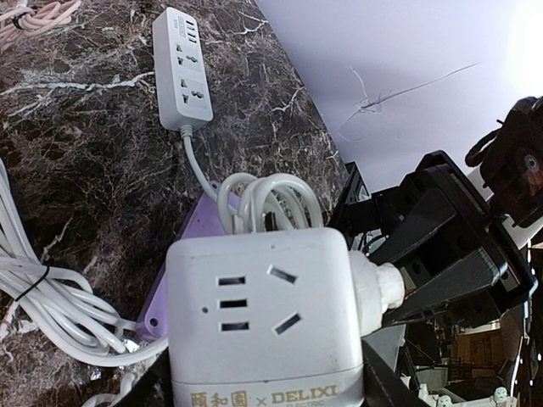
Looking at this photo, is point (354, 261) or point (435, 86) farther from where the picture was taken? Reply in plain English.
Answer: Seen from the camera, of point (354, 261) and point (435, 86) the further one is point (435, 86).
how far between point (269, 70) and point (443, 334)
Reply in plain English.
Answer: Going straight from point (269, 70) to point (443, 334) covers 3.954 meters.
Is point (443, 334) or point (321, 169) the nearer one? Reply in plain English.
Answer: Between point (321, 169) and point (443, 334), the nearer to the camera turns out to be point (321, 169).
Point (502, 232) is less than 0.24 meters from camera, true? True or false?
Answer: True
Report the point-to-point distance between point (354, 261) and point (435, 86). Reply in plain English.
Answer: Going straight from point (354, 261) to point (435, 86) covers 0.657 meters.
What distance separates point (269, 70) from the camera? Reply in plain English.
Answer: The camera's distance to point (269, 70) comes out to 0.497 meters.
